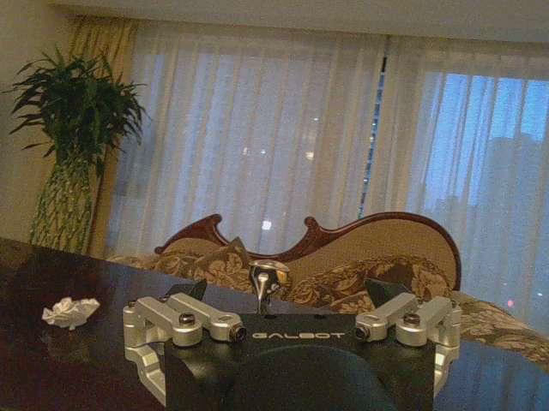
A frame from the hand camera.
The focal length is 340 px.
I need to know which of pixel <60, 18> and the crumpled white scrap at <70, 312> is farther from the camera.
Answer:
Pixel <60, 18>, I'd say.
